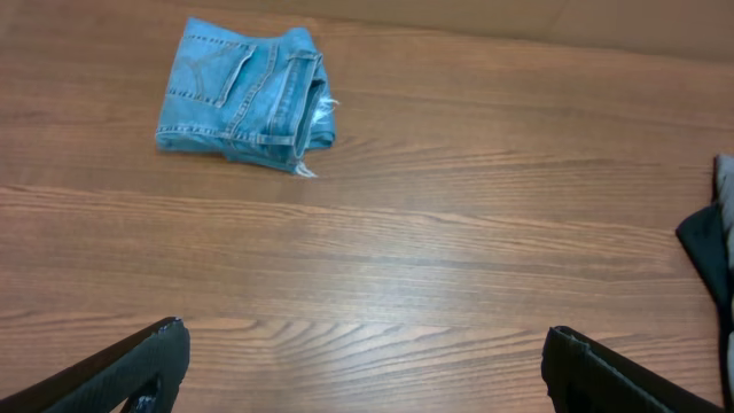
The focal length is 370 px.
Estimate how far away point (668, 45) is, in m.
0.728
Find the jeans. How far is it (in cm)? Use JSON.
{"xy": [248, 102], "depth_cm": 52.3}
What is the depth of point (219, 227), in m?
0.513
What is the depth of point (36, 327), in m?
0.443
